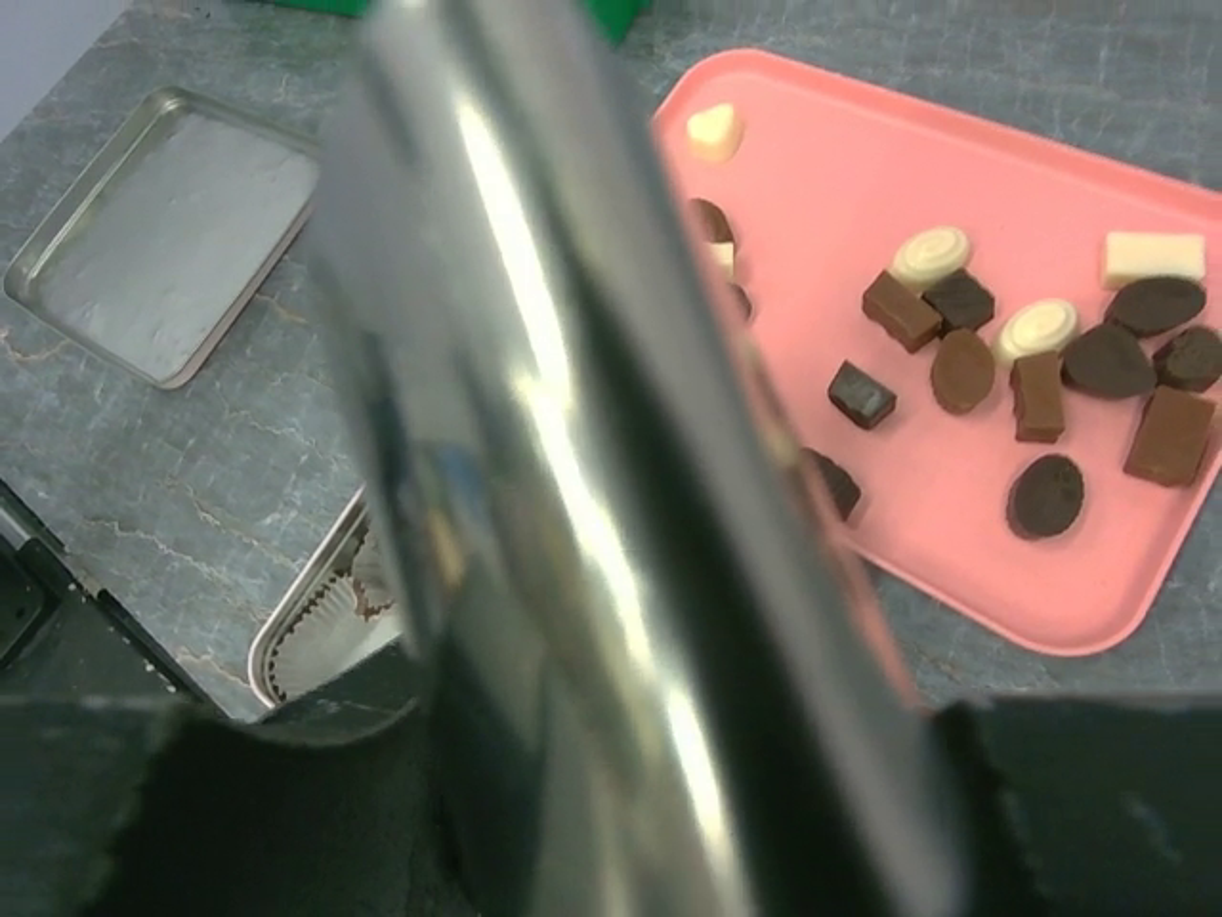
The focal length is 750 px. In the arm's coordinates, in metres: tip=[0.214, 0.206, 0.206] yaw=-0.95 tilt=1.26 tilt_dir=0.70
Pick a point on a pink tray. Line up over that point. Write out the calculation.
Pink tray: at (846, 167)
Going straight down, the gripper lands at: (598, 563)
Error right in the picture: about 0.088 m
Error up in the picture: about 0.245 m
Picture right, in the arm's axes = (cos(yaw), sin(yaw)) = (cos(-0.95), sin(-0.95)) = (0.582, -0.813)
Picture up, in the arm's axes = (-sin(yaw), cos(yaw)) = (0.813, 0.582)
Move = error right * picture right + error up * picture up = 0.088 * (0.582, -0.813) + 0.245 * (0.813, 0.582) = (0.250, 0.071) m
Goal = tip + move = (0.214, 0.206) + (0.250, 0.071) = (0.464, 0.277) m
Distance to move = sqrt(0.250^2 + 0.071^2) = 0.260 m
Lined up already (within 0.02 m)? 0.260 >= 0.02, so no
